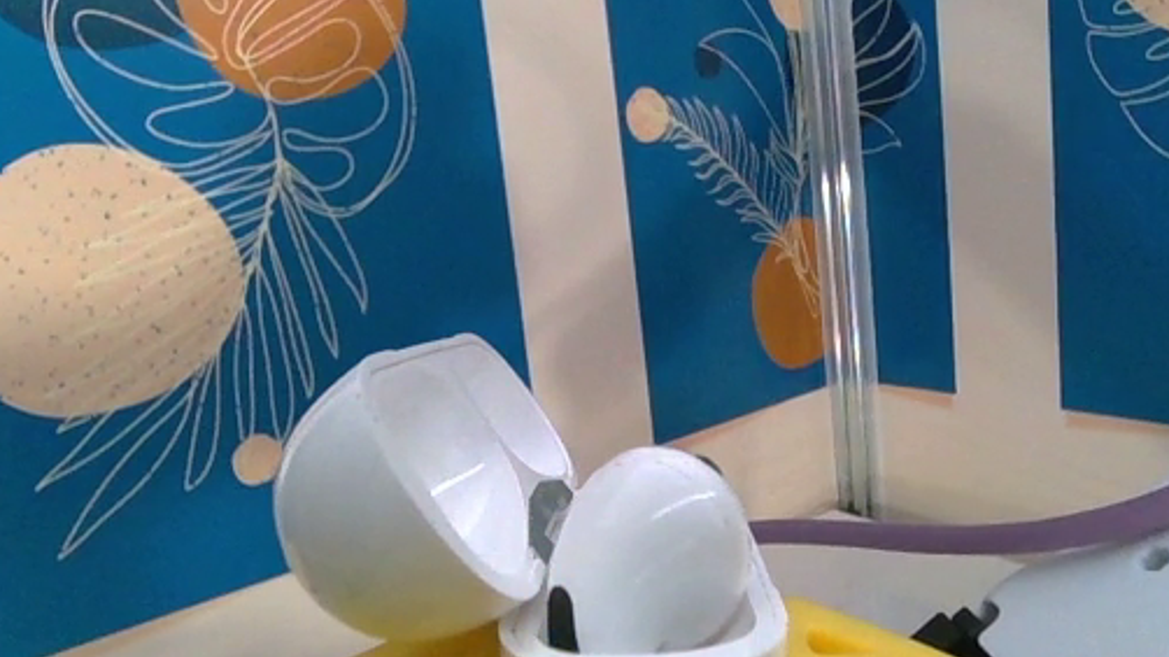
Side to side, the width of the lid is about 2.0 centimetres.
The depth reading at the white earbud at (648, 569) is 6.7 centimetres.
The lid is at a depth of 6.5 centimetres.
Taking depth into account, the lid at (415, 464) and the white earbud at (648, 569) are 1.9 centimetres apart.
